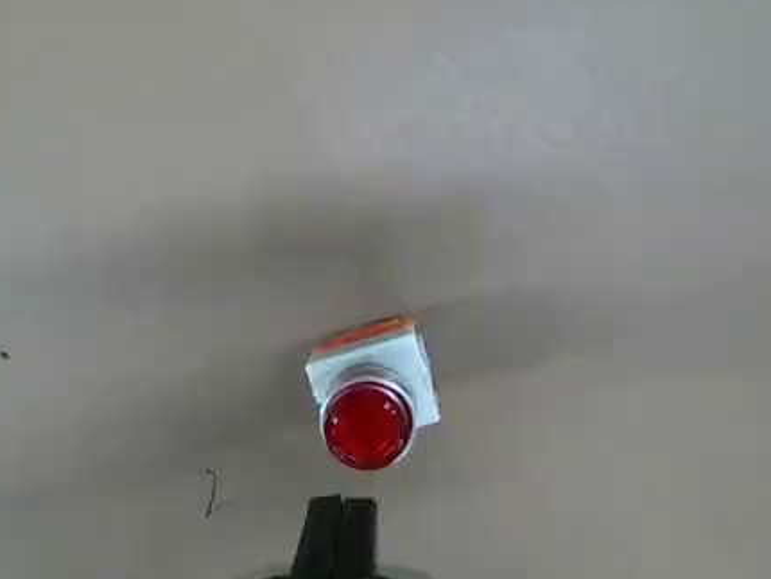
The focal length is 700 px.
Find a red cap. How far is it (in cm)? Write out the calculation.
Position in the image: (370, 429)
Edges: (323, 425), (413, 425)
Size in pixels = 413 − 323 = 90 px
Real size ≈ 2.5 cm
Depth = focal length × real size ÷ size in pixels = 700 × 2.5 ÷ 90 = 19.4 cm
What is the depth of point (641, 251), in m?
0.256
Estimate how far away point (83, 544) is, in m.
0.282
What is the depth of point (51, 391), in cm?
27.2
